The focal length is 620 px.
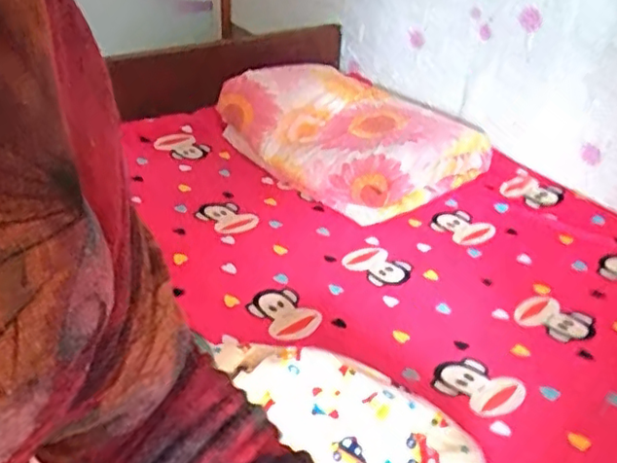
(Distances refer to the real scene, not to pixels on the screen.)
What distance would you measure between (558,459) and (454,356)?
258mm

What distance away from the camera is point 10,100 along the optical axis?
0.555ft

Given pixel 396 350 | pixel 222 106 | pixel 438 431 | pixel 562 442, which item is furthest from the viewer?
pixel 222 106

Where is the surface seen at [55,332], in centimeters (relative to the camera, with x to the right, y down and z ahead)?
(-7.3, 2.9, 18.1)

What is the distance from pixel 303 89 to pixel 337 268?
0.633m

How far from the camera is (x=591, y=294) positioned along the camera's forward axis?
1358mm

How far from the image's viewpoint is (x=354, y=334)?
4.095ft

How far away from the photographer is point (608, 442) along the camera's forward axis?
1049 millimetres

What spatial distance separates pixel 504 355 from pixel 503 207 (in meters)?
0.511

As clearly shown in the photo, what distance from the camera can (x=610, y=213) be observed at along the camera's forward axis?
158.2 cm

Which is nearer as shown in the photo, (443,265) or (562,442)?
(562,442)

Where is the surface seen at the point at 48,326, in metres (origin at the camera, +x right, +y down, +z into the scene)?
(-0.075, 0.027, 0.179)

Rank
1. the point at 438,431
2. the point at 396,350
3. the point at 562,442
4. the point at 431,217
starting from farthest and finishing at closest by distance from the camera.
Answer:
1. the point at 431,217
2. the point at 396,350
3. the point at 562,442
4. the point at 438,431

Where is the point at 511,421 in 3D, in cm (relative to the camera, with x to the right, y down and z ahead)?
(35.4, 33.2, 108.9)

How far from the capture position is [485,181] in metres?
1.677

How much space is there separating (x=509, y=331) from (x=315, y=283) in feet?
1.372

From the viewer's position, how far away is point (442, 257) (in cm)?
145.9

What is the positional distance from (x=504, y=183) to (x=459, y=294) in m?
0.459

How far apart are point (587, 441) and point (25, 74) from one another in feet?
3.599

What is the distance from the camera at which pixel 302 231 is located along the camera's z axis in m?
1.539

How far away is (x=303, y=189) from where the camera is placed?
164.4 cm

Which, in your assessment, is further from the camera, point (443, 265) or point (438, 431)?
point (443, 265)

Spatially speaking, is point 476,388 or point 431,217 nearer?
point 476,388
